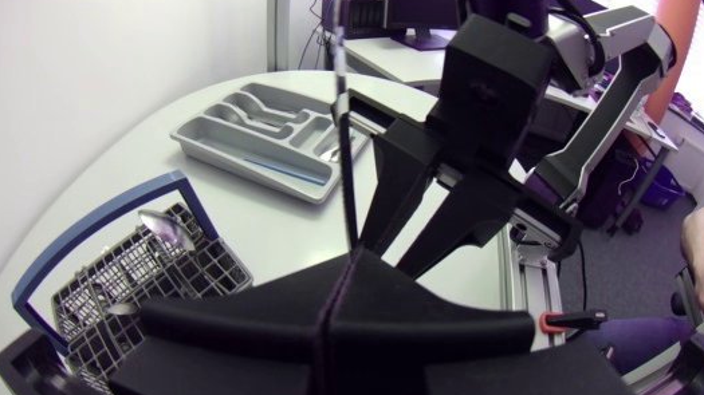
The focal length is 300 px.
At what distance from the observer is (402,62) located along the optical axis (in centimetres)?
107.0

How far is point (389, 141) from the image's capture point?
14.8 cm

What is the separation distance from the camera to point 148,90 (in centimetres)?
67.2

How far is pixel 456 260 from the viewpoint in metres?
0.437

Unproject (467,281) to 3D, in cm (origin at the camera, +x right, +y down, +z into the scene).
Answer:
(16.6, 12.5, 40.9)

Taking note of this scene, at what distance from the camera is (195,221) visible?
300 millimetres

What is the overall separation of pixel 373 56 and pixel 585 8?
1.303m

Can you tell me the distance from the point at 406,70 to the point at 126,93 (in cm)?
90.9

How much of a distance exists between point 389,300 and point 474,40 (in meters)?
0.107

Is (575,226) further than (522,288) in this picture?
No

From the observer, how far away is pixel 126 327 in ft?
0.663

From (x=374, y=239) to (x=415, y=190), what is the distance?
3.0cm

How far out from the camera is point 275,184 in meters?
0.483

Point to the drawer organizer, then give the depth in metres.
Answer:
[274,126], 0.651 metres

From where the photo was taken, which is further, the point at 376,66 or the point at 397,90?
the point at 376,66

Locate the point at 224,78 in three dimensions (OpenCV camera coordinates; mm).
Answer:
(-479, -435, 999)

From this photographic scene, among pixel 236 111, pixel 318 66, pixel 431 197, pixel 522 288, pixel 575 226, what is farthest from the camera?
pixel 318 66

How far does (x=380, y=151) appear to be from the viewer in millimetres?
150
